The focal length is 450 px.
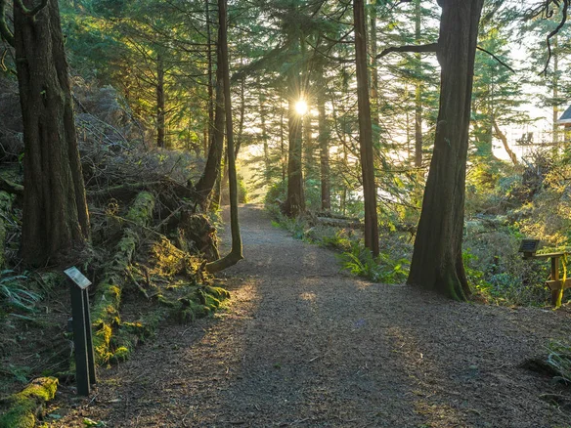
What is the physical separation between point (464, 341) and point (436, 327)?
1.87 feet

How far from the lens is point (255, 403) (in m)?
3.59

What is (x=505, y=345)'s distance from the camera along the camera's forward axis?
16.9 ft

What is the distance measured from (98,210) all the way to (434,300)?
587 cm

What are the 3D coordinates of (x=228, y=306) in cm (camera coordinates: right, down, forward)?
(-85, 137, 662)

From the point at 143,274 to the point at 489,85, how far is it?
29.6m

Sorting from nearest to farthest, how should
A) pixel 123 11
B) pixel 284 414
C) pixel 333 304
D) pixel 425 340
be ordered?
pixel 284 414, pixel 425 340, pixel 333 304, pixel 123 11

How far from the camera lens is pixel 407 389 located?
387 cm

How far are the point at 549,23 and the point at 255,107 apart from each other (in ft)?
51.9

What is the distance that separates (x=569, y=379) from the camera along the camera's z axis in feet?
13.2

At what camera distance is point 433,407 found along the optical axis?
3.51 metres

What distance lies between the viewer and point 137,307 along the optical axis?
575 centimetres

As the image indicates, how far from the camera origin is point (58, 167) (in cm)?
592

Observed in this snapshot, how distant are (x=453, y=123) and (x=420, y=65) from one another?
11789 mm

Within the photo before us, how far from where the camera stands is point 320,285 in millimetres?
8589

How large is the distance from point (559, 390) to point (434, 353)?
3.90 ft

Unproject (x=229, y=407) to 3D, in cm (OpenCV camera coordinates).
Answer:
(-44, 152, 350)

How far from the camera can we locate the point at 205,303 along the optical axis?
6272 mm

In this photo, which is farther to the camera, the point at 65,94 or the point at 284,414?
the point at 65,94

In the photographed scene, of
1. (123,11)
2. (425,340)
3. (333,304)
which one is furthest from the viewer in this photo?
(123,11)

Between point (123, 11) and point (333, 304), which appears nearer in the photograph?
point (333, 304)

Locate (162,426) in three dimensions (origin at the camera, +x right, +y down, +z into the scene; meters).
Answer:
(-0.88, 1.52, 3.19)
